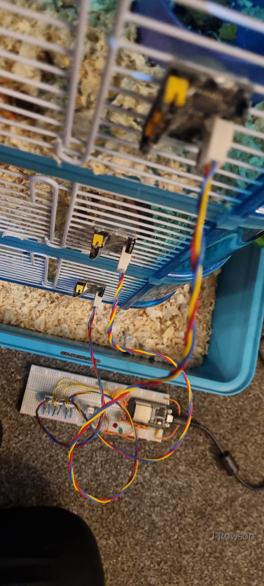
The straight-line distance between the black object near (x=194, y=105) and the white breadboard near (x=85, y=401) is 354mm.
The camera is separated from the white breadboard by 451mm.
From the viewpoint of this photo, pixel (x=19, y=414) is 451mm away.
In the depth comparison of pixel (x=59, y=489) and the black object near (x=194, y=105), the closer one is the black object near (x=194, y=105).
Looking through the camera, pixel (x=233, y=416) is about 501mm away.
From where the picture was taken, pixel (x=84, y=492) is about 436mm away.
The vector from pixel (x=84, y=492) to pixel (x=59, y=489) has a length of 28mm.
